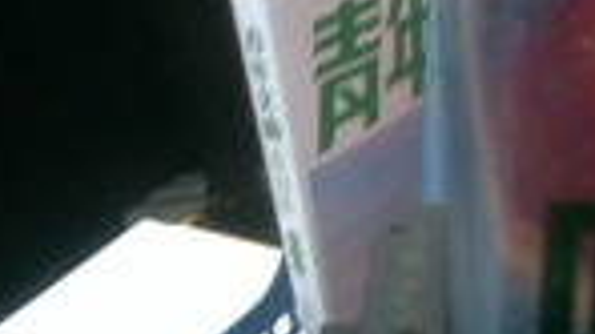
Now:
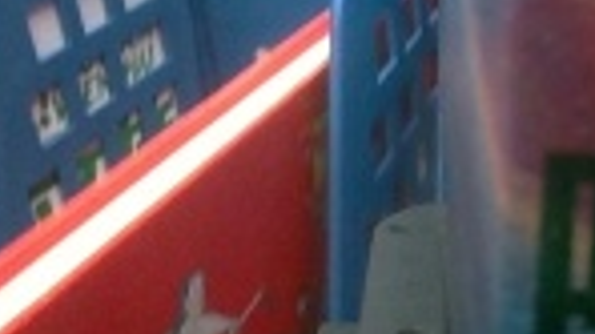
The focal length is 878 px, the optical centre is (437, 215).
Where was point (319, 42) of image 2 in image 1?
out of view
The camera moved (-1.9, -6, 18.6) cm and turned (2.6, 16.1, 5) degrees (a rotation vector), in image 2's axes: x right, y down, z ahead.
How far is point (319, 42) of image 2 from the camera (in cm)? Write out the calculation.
Match in image 1: out of view, so can't triangulate
Depth by eye ≈ 17.4 cm
